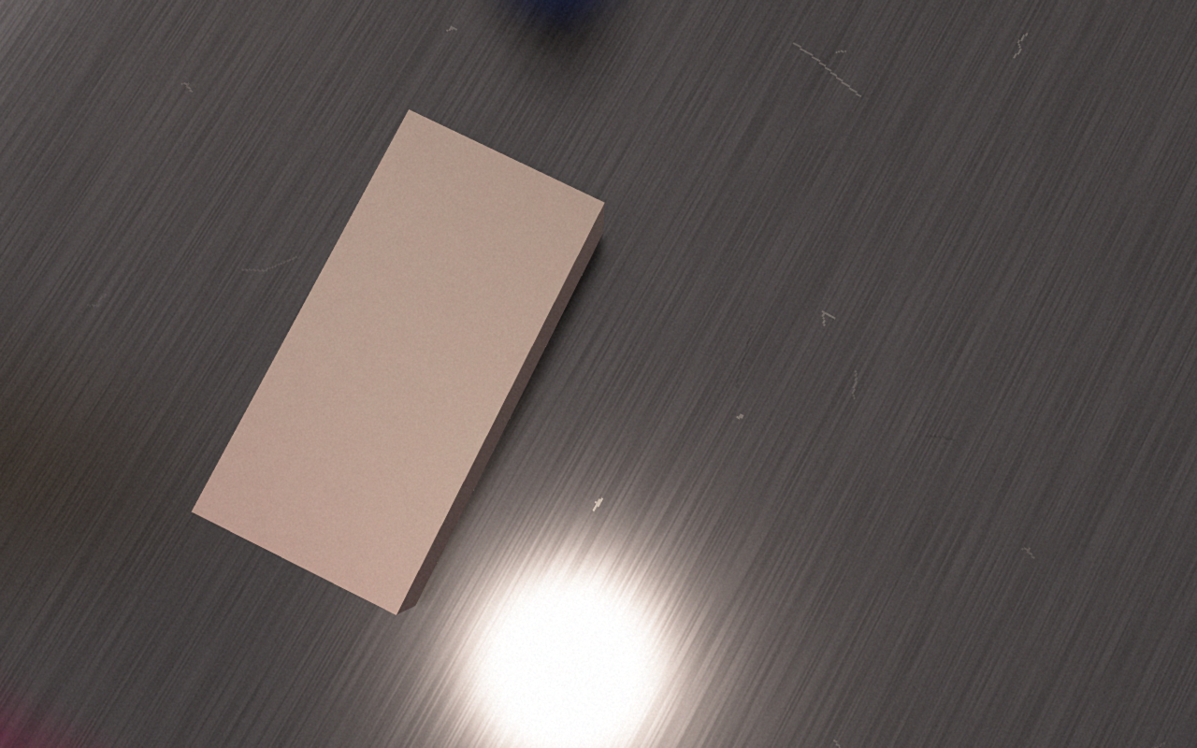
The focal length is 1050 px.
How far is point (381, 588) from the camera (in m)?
0.227
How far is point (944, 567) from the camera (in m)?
0.254
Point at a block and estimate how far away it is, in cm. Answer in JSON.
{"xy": [404, 364], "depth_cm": 23.4}
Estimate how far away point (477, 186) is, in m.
0.240
